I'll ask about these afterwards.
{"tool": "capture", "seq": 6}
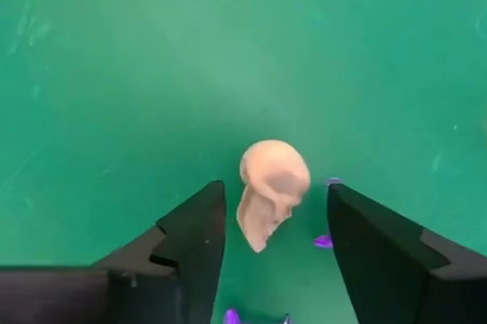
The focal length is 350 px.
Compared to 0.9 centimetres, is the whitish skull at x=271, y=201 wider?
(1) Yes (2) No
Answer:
(1) Yes
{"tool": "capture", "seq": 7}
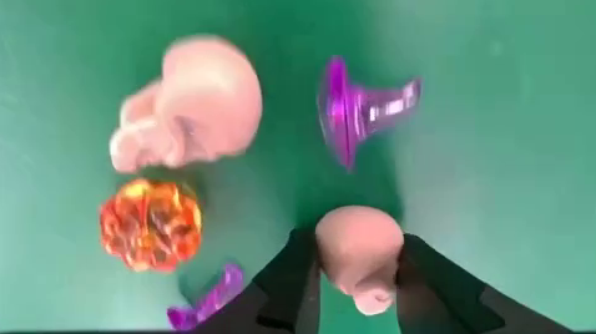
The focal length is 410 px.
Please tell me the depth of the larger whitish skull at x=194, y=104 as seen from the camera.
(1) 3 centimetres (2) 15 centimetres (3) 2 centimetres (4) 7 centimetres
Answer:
(4) 7 centimetres
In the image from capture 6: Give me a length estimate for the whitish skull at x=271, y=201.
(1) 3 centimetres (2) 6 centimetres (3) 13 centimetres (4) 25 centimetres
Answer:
(1) 3 centimetres
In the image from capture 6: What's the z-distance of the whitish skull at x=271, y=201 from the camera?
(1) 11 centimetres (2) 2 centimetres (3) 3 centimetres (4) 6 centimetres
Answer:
(1) 11 centimetres
